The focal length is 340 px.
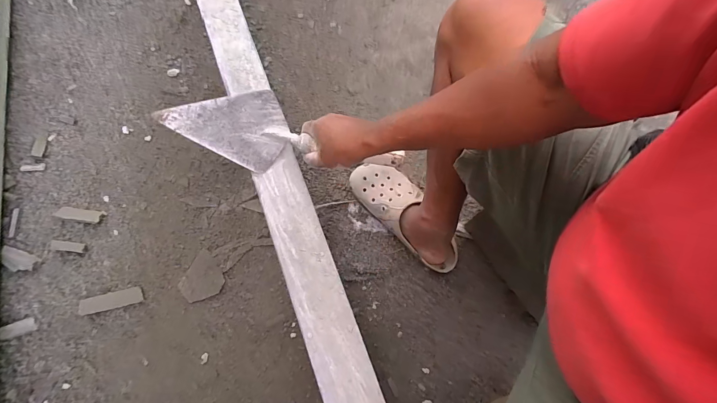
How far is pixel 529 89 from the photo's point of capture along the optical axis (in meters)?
0.32

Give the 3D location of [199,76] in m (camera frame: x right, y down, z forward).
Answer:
(-0.395, -0.313, 0.856)

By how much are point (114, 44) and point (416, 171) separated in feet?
2.73

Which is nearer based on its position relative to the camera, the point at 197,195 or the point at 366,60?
the point at 197,195

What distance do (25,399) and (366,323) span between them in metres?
0.64

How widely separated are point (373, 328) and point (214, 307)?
0.32 metres

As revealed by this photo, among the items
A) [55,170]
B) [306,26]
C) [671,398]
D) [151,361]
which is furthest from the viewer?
[306,26]

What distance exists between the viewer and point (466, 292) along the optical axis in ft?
2.35

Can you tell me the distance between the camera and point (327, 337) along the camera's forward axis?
48.0 cm

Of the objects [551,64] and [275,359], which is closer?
[551,64]

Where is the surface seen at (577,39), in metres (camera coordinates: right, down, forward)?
(0.163, -0.121, 0.256)

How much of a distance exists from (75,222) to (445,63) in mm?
780

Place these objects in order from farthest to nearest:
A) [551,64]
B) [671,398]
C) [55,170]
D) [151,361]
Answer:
[55,170]
[151,361]
[551,64]
[671,398]

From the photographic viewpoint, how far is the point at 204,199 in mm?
756

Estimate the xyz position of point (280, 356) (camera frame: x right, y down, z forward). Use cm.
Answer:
(-15.1, 29.8, 66.2)

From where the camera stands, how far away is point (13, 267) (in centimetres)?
67.6

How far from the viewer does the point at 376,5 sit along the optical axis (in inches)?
35.38

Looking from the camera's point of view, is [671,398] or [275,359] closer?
[671,398]

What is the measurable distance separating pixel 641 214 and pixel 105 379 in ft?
2.77

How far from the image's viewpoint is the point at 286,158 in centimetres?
56.6

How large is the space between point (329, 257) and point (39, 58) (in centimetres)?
92.2

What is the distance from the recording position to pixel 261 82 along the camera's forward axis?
62.9 cm

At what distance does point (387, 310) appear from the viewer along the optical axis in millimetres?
700
